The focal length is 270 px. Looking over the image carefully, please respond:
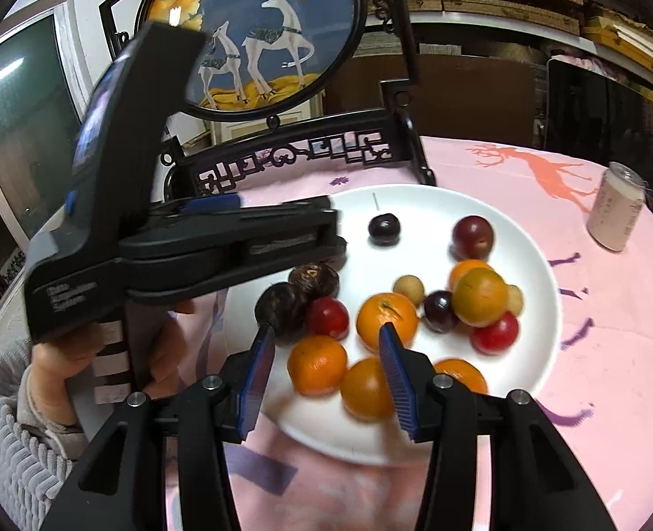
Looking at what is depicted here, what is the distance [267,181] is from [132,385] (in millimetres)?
368

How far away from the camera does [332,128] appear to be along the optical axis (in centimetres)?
33.3

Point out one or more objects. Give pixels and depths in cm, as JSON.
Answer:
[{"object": "plate", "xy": [532, 247], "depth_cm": 17.7}, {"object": "small tan fruit", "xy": [409, 290], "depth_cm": 18.5}]

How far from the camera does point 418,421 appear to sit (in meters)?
0.065

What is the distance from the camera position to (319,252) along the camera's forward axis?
0.349 ft

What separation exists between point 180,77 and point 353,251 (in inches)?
8.29

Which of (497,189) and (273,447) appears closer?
(273,447)

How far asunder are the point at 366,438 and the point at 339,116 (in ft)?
1.163

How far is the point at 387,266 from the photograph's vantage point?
23.6 centimetres

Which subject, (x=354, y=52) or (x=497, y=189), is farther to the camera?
(x=497, y=189)

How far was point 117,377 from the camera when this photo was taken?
0.085m

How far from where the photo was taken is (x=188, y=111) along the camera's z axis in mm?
292

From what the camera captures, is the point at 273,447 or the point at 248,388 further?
the point at 273,447

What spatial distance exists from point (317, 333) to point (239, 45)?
0.343m

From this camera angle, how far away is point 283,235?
10.0 centimetres

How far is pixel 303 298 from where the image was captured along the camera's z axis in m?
0.190

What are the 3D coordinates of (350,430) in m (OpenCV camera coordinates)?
(0.014, 0.098, 0.139)

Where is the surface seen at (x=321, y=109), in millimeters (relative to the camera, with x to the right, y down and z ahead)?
(-22, -630, 978)
